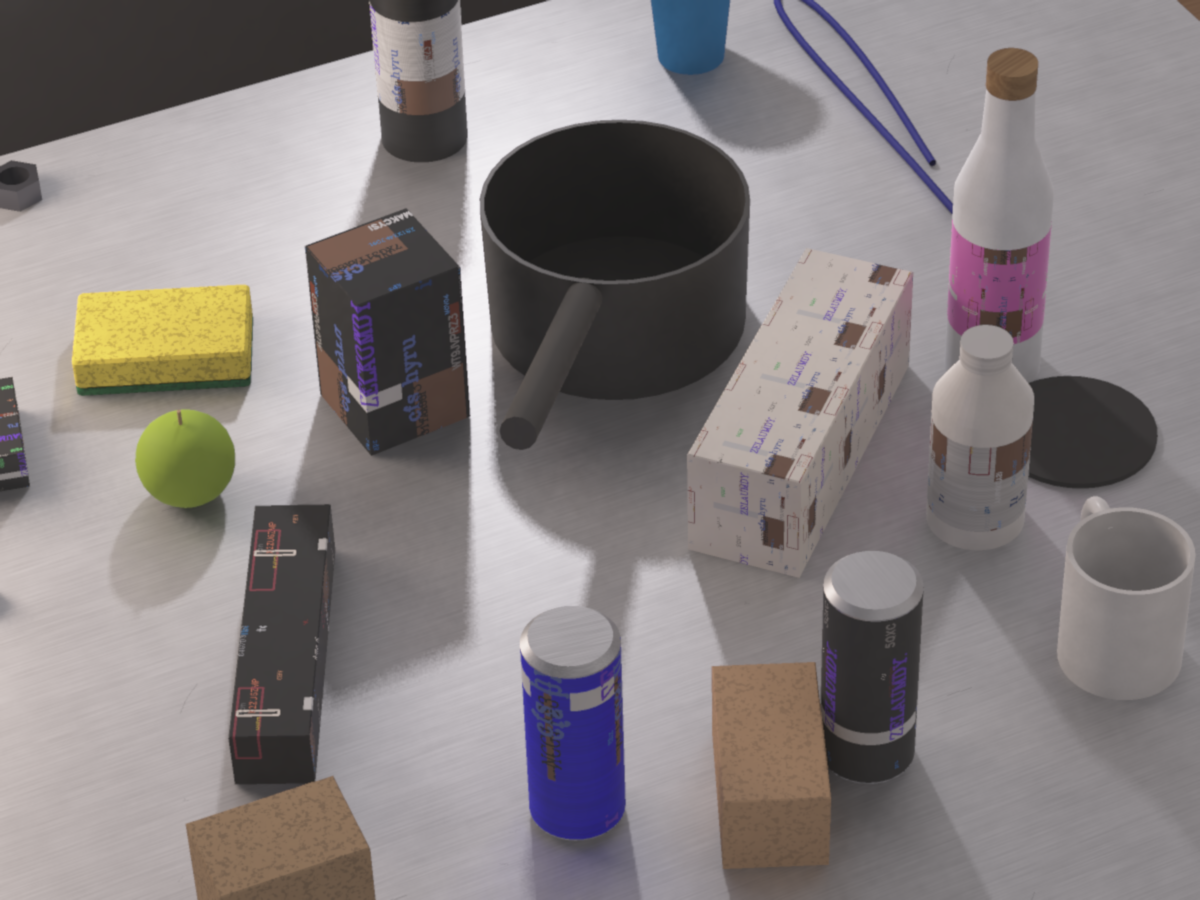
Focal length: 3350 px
Q1. Of the can at (573, 722) and point (244, 73), which lies nearer to the camera?
A1. the can at (573, 722)

Q2. Let me know the depth of the mug at (1124, 601).
A2. 6.0 ft

Q3. Determine whether point (739, 784) is located at a distance greater than 2 ft from the camera.
A3. yep

